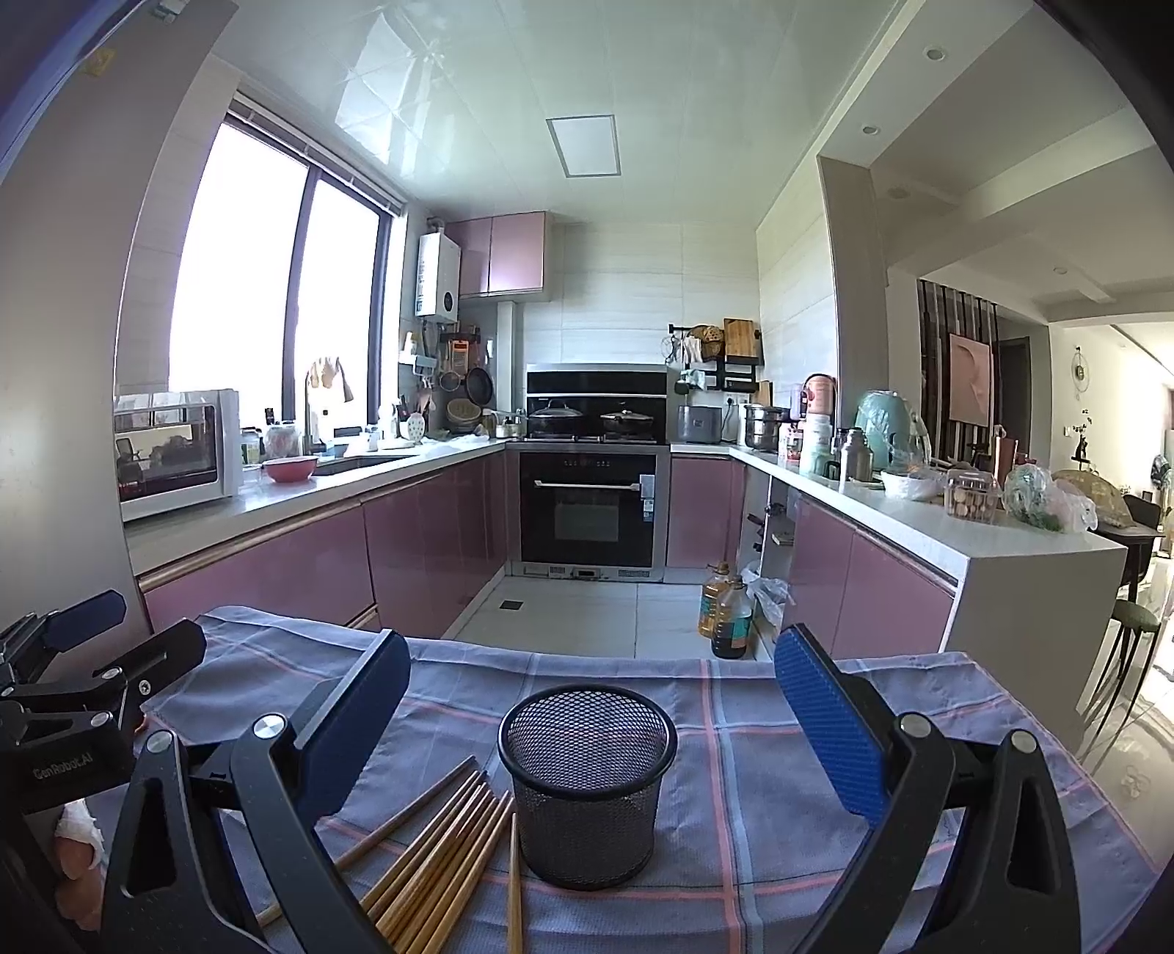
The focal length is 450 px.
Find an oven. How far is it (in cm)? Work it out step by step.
Position in the image: (588, 508)
Endpoints: (508, 508), (667, 514)
Size in pixels = sqrt((667 - 508)**2 + (514 - 508)**2) = 159 px
Real size ~ 86.4 cm
Distance from the camera = focal length * real size / size in pixels = 450 * 86.4 / 159 = 244.5 cm
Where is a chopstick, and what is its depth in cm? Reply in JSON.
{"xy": [422, 800], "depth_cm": 22.9}
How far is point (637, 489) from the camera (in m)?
2.362
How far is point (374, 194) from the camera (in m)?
1.700
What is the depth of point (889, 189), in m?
1.521
